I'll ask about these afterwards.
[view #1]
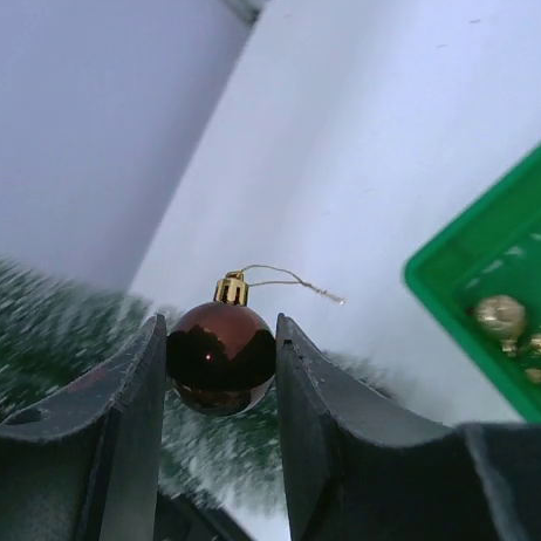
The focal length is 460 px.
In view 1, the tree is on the left.
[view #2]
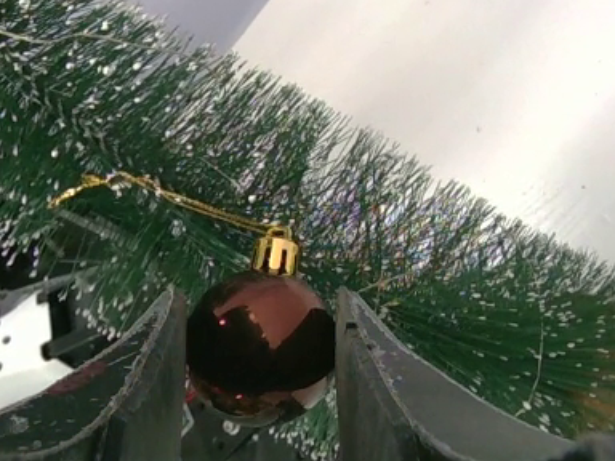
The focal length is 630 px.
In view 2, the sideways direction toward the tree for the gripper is left.
